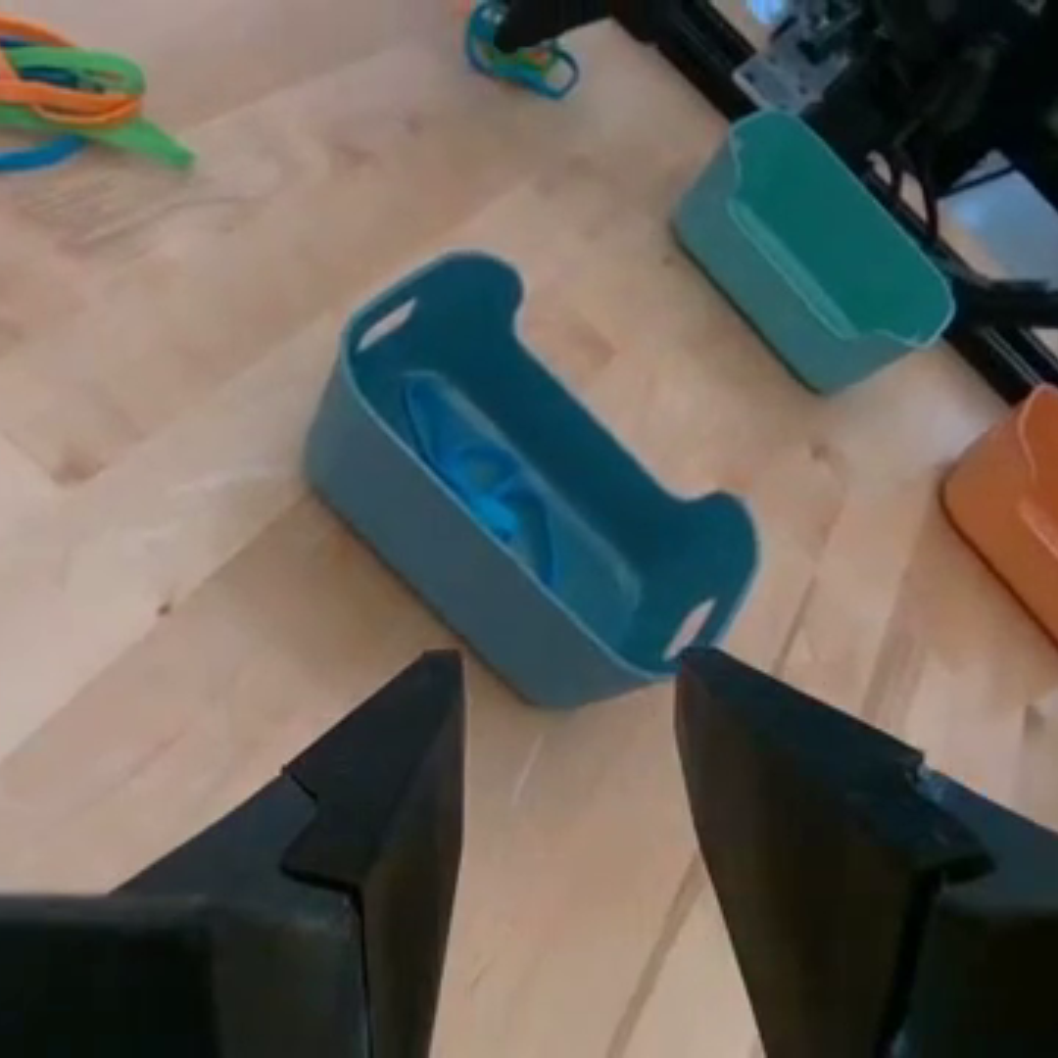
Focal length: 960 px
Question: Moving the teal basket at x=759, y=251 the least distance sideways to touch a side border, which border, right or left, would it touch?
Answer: right

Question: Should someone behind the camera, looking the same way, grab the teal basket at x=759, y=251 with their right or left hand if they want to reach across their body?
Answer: left

